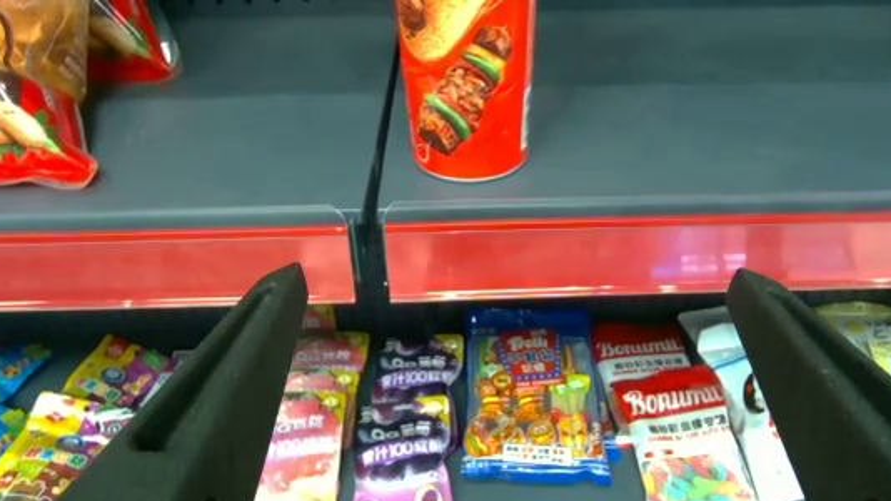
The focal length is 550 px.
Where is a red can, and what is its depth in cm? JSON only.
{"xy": [464, 35], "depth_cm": 24.0}
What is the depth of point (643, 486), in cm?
59.8
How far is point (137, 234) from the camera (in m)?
0.27
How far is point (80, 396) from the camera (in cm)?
67.1
